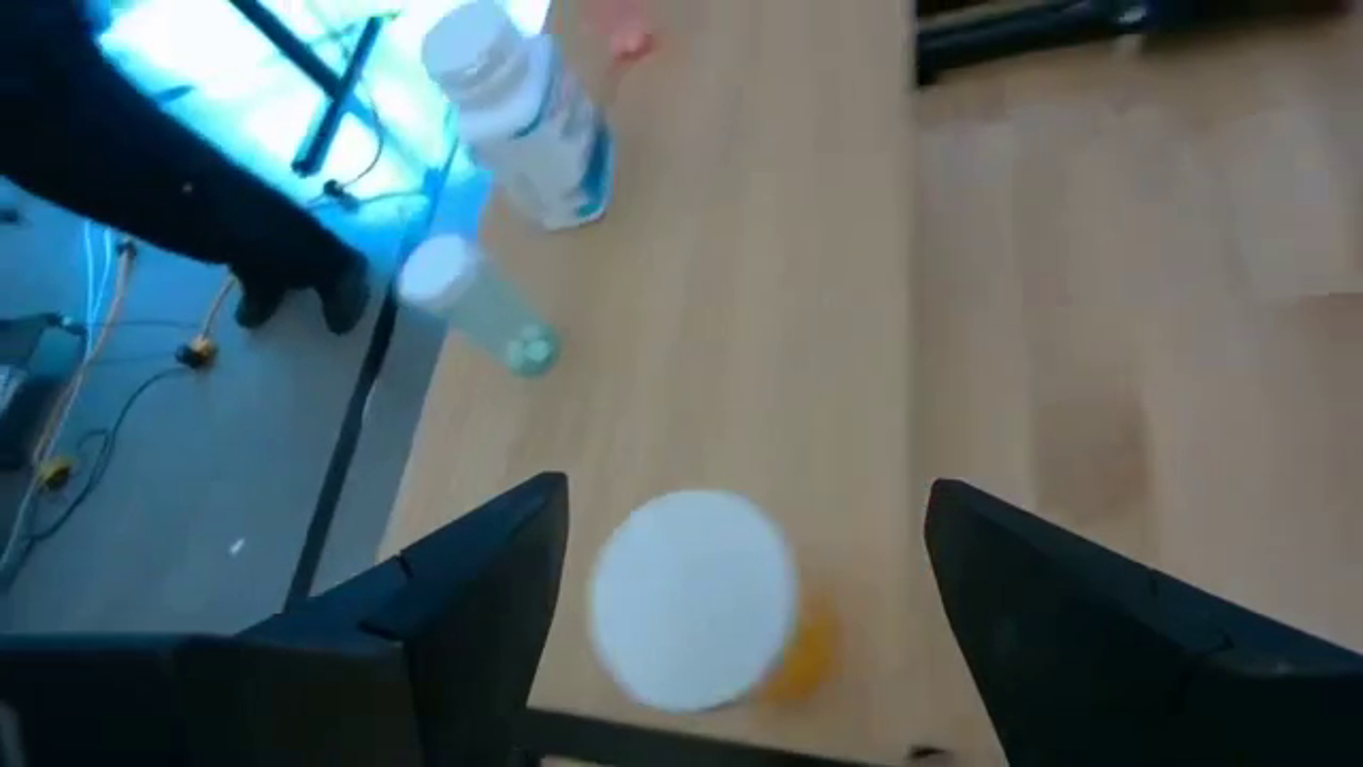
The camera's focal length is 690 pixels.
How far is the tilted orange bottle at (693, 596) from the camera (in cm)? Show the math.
Physical span ≈ 4.4 cm
Endpoints: (693, 491), (693, 710)
Apparent span = 710 - 491 = 219 px
Depth = focal length · physical span / apparent span = 690 · 4.4 / 219 = 13.9 cm
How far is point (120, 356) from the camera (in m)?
2.414
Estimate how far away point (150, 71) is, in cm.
285.6
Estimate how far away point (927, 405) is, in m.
0.358
